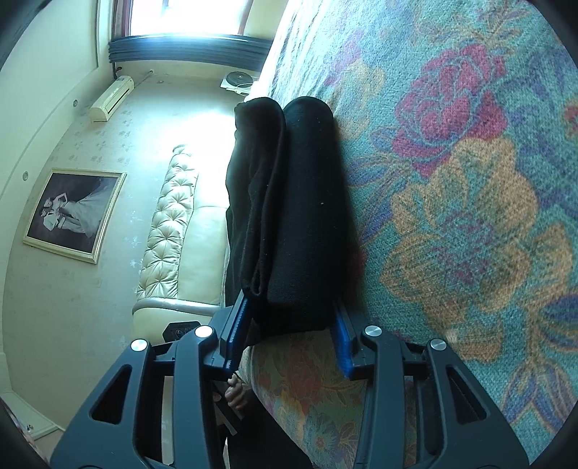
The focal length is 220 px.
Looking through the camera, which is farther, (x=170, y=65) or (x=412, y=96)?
(x=170, y=65)

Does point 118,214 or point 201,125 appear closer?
point 118,214

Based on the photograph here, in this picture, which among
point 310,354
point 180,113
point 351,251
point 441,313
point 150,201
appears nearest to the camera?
point 441,313

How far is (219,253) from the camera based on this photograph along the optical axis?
4.075 feet

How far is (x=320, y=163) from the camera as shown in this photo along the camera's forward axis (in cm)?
13.0

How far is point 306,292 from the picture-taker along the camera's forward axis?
0.344 ft

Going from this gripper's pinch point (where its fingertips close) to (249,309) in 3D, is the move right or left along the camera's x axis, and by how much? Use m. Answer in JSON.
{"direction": "left", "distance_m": 0.022}

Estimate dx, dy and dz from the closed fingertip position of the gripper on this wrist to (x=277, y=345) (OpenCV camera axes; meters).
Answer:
(-0.015, 0.091, 0.101)

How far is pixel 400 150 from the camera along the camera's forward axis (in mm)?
93

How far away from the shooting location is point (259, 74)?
7.629 feet

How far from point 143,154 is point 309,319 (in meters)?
2.25

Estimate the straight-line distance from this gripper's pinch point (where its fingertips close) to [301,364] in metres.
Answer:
0.08

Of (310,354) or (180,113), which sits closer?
(310,354)

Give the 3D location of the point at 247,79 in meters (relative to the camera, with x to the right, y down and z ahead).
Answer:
(-0.508, -1.868, 2.195)

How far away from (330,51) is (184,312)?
4.002 feet

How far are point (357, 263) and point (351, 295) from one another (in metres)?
0.02

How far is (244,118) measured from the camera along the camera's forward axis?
0.16 m

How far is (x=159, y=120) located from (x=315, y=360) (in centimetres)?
263.2

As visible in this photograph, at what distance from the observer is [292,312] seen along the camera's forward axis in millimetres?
107

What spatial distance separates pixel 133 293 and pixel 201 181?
952 mm

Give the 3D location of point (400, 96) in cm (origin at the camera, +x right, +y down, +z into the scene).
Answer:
(5.8, -7.3, 9.0)

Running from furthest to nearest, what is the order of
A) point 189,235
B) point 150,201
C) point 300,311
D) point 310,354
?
point 150,201
point 189,235
point 310,354
point 300,311

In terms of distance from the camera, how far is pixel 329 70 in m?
0.17

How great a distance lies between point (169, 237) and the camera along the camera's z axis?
1.25 m

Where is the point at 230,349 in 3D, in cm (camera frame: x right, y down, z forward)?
(-2.3, 4.5, 7.5)

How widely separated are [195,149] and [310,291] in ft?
5.94

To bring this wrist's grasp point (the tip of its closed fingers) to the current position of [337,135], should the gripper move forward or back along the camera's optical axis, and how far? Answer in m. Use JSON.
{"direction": "forward", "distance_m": 0.028}
